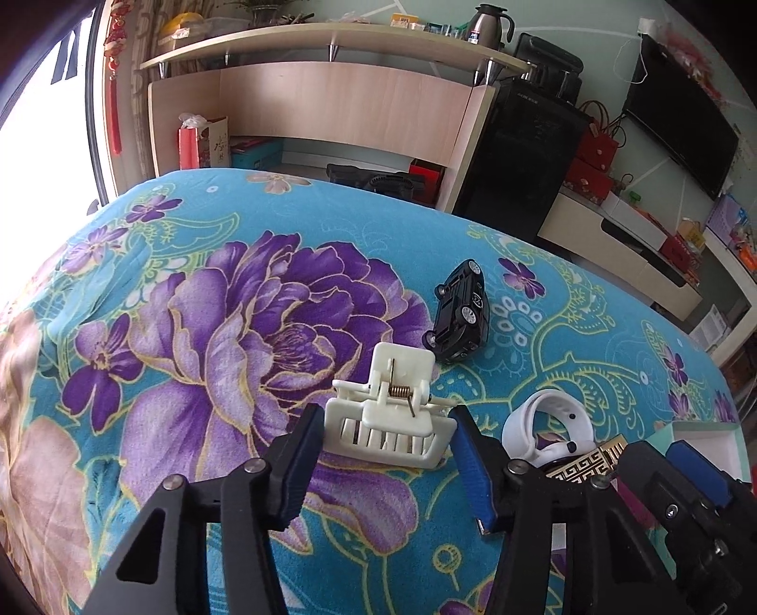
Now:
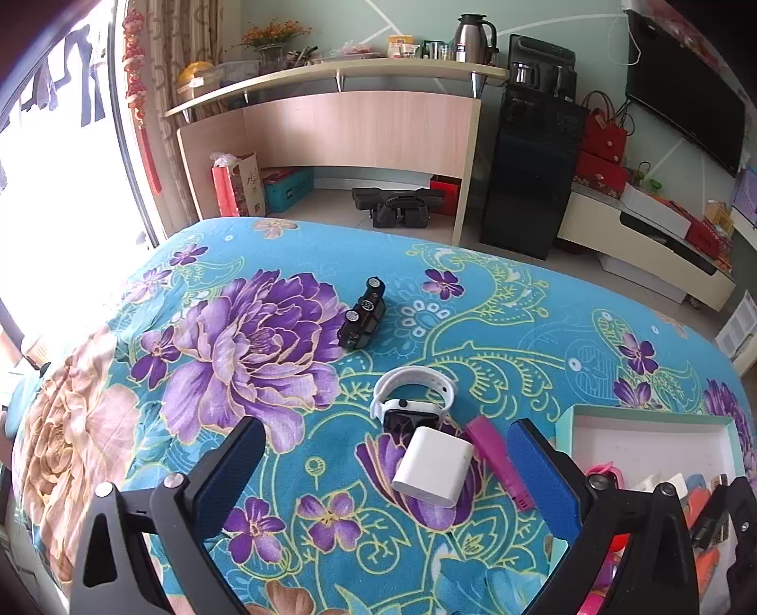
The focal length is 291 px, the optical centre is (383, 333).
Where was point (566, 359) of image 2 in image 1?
[638, 373]
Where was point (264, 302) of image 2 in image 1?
[284, 280]
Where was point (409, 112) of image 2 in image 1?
[401, 91]
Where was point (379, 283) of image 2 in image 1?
[479, 269]
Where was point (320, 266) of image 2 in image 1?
[361, 235]
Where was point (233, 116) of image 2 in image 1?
[209, 77]
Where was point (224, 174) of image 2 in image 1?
[192, 137]
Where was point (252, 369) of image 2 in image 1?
[290, 401]
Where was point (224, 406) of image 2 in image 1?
hidden
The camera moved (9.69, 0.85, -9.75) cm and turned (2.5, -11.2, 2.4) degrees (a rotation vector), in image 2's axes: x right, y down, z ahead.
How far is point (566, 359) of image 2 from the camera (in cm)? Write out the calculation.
Match in image 1: (638, 373)
Lens distortion: too large to triangulate
Depth by eye ~ 23.8 cm
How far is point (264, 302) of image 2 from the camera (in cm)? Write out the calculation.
Match in image 1: (284, 280)
Lens distortion: too large to triangulate
Depth by eye ~ 28.7 cm
